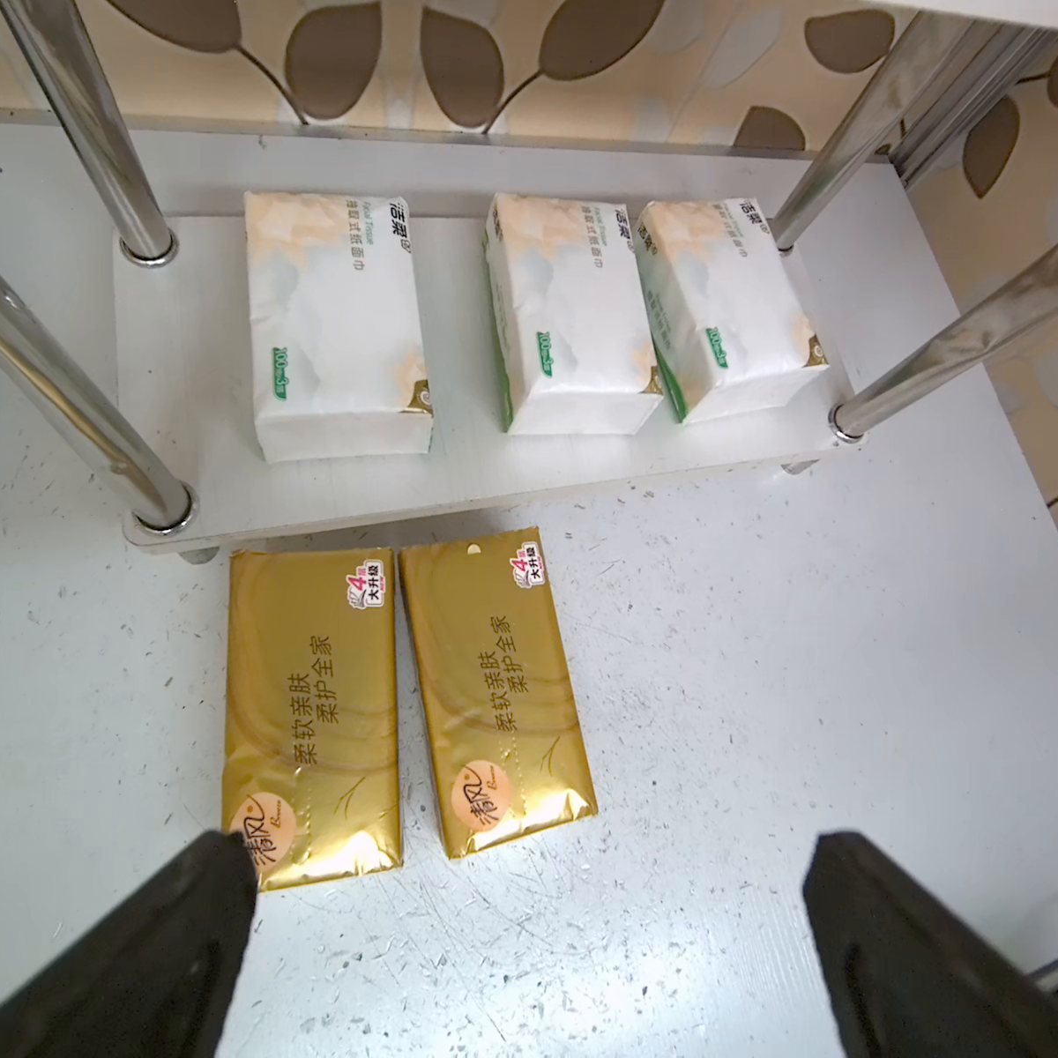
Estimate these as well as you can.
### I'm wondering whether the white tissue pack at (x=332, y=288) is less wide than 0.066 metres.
no

